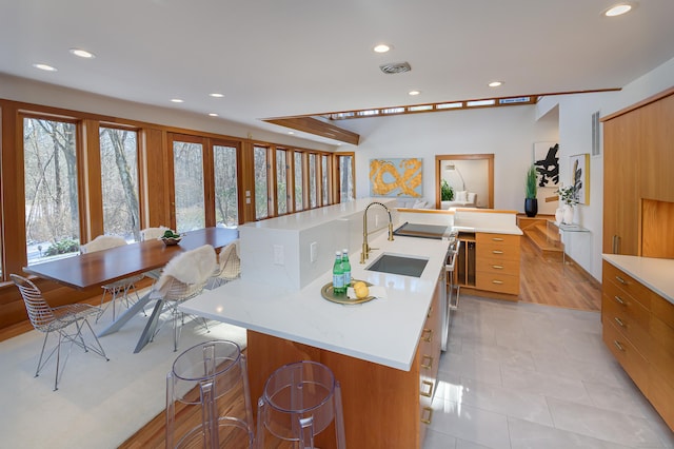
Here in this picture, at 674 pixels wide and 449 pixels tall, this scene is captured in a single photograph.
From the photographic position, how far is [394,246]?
8.89ft

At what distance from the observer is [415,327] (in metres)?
1.31

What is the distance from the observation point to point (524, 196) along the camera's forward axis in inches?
319

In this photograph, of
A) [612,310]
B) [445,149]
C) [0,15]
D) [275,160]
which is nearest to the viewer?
[0,15]

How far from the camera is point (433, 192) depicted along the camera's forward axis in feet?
29.0

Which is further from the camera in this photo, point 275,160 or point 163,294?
point 275,160

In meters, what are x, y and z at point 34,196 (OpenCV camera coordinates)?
(-3.14, -0.29, 3.39)

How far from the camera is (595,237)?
4188mm

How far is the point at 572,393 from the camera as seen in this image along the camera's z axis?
7.11 ft

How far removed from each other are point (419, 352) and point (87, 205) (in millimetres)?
4031

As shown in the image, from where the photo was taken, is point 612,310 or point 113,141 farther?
point 113,141

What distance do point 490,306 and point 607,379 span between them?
4.53 feet

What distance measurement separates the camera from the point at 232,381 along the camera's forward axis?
1.14 metres

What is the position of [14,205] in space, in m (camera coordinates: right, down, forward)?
(-3.13, -0.19, 3.17)

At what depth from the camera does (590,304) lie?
365cm

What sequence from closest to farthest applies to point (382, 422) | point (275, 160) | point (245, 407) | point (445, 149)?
point (245, 407) → point (382, 422) → point (275, 160) → point (445, 149)

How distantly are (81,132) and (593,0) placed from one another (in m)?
4.70

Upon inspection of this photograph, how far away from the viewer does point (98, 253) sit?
10.2ft

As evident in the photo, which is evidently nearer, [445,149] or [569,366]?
[569,366]

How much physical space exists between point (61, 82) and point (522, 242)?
8.17m

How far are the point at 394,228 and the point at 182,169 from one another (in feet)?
11.0

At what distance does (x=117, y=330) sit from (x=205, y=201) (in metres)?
2.58

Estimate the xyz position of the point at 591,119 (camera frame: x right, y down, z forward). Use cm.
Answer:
(338, -139, 435)
